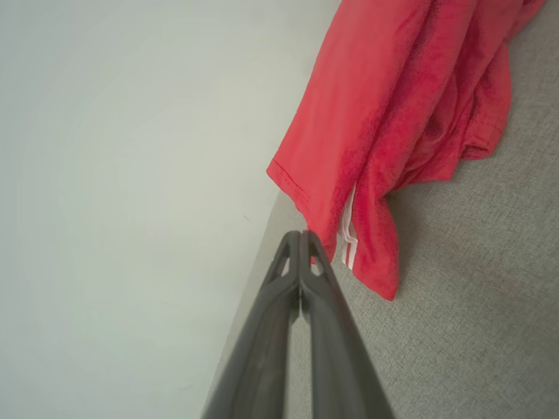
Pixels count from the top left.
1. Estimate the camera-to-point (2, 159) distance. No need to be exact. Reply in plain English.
Estimated at 49 centimeters.
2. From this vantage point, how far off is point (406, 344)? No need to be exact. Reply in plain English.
Roughly 16 centimeters from the viewpoint.
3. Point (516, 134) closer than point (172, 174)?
Yes.
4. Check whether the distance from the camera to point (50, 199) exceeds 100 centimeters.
No.
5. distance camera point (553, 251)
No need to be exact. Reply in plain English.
The camera is 11 centimeters from point (553, 251).
